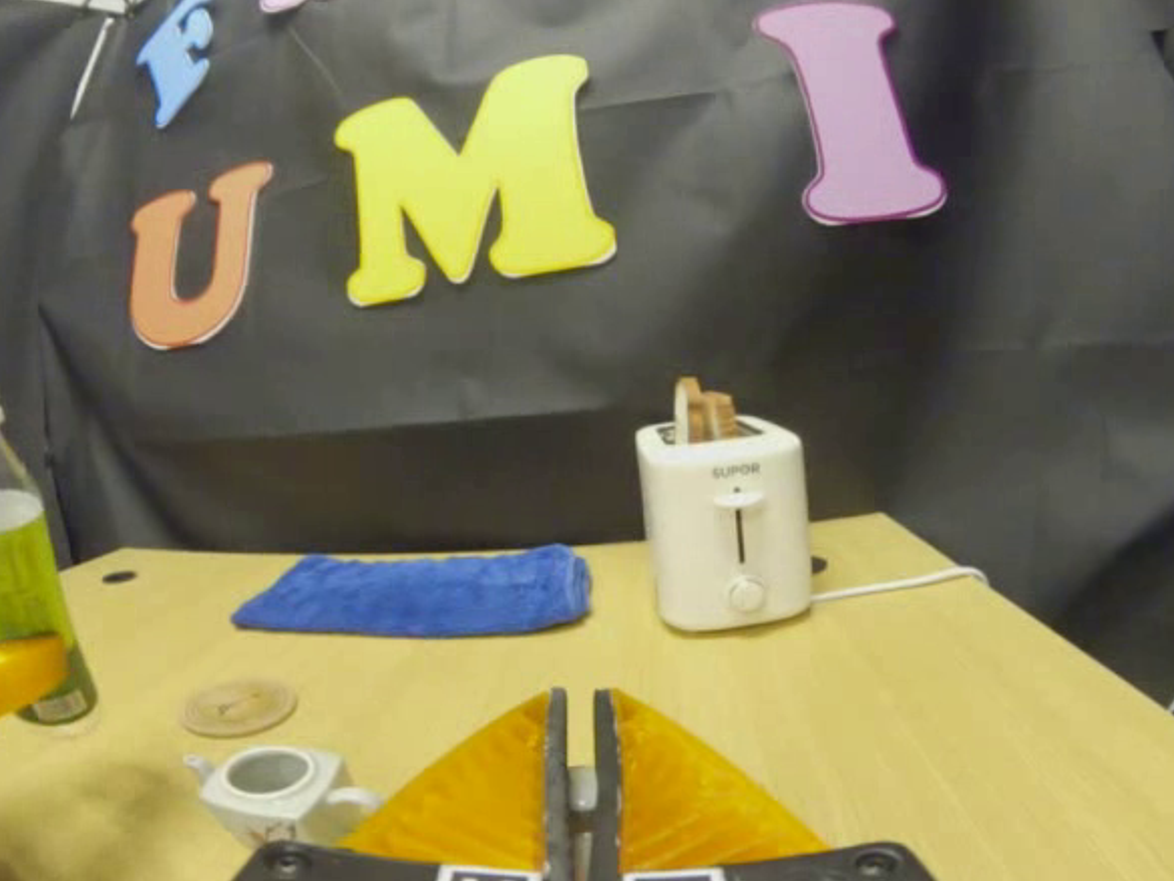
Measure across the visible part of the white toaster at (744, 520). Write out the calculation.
Physical span ≈ 12.5 cm
Edge pixels: (645, 532), (807, 513)
Span in pixels = √((807 − 645)² + (532 − 513)²) = 163 px
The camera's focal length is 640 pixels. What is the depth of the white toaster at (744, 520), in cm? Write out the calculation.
Depth = focal length × physical span ÷ span in pixels = 640 × 12.5 ÷ 163 = 49.1 cm
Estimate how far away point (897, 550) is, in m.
0.574
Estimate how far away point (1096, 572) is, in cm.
52.7
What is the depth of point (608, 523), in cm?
72.6
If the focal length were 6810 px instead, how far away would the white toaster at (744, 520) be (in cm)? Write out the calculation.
Depth = focal length × physical span ÷ span in pixels = 6810 × 12.5 ÷ 163 = 522.2 cm
